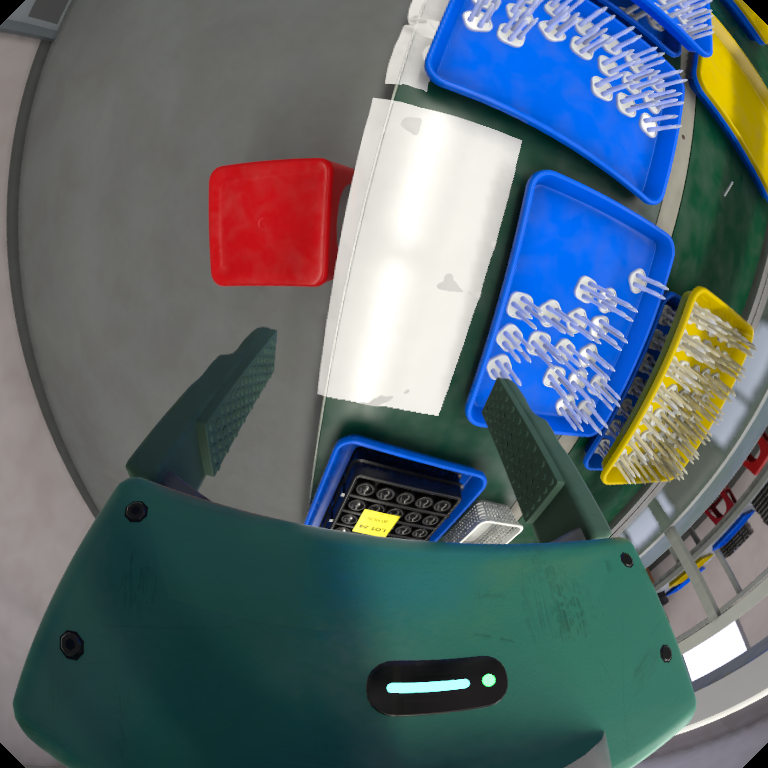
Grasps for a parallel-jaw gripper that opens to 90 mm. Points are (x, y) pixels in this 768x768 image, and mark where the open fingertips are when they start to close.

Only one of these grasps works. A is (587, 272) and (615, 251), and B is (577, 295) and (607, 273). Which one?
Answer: B

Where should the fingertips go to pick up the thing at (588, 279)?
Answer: [[590, 310], [603, 279]]

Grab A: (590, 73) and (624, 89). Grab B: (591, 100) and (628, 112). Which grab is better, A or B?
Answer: A

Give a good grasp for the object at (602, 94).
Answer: [[590, 70], [626, 94]]

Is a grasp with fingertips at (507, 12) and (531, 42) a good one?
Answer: Yes

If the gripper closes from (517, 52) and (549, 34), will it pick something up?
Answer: No

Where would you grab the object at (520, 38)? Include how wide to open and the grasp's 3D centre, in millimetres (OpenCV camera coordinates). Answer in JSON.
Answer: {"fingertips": [[498, 11], [534, 45]], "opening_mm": 59, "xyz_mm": [145, -390, 162]}

